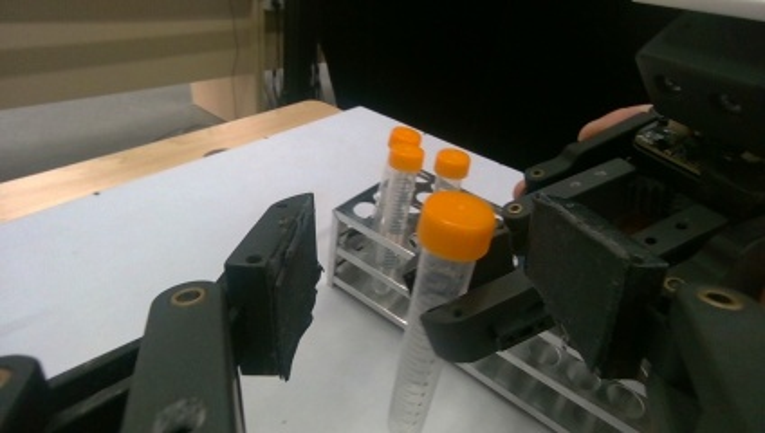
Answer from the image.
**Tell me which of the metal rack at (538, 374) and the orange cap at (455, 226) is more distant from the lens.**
metal rack

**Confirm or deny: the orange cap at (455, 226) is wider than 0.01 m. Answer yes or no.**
yes

